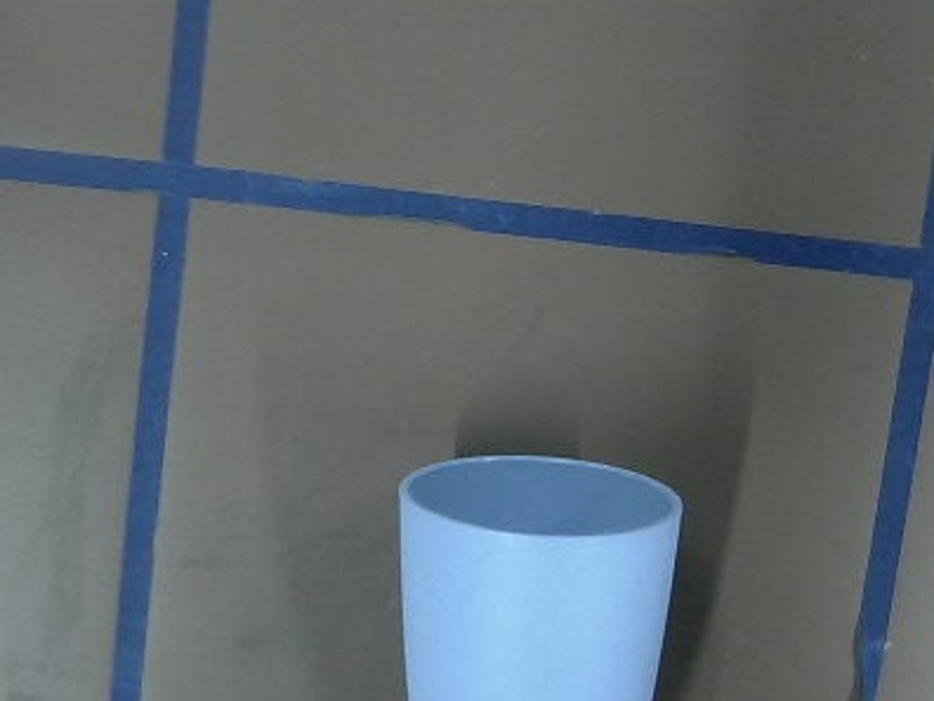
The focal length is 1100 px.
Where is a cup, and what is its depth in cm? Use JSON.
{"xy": [534, 558], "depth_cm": 27.4}
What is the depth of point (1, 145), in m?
0.333
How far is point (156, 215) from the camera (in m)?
0.336
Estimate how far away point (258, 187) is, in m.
0.335
